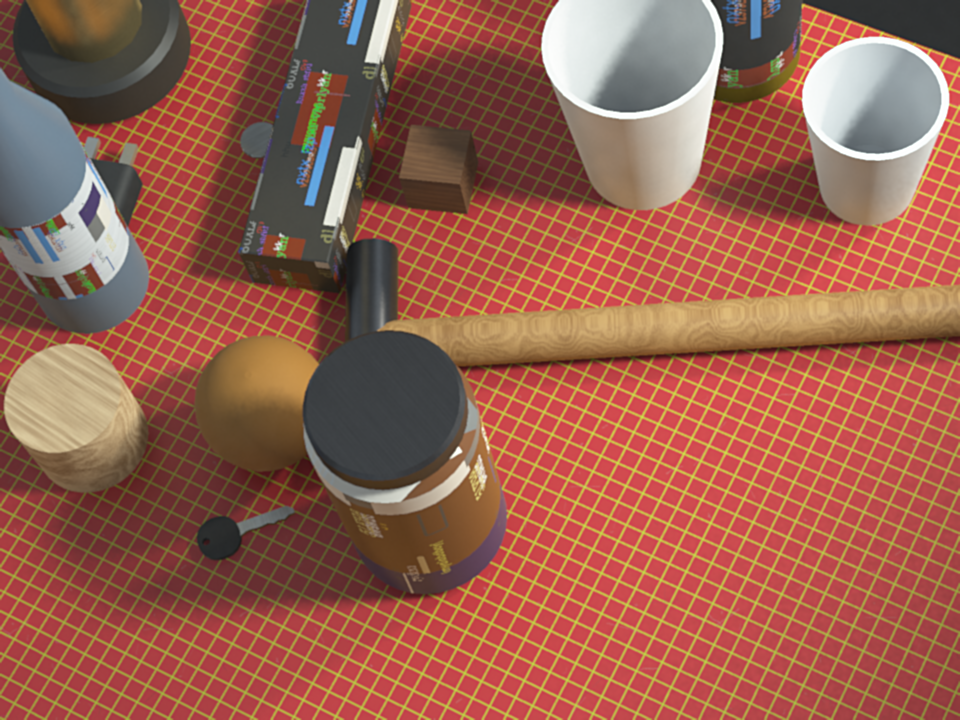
Q1. Which one is more distant from the lens: the key at pixel (233,532) or the jar at pixel (405,460)?
A1. key

Q2. How far is the block at pixel (439,169) from where the picture was taken? I need it in mm.
A2. 1077

Q3. From the camera, how far is the cup at pixel (873,118)? I need it in mm.
A3. 1067

Q4. Depth check: is point (358,337) in front of point (330,339) from the camera's point of view?
A4. Yep

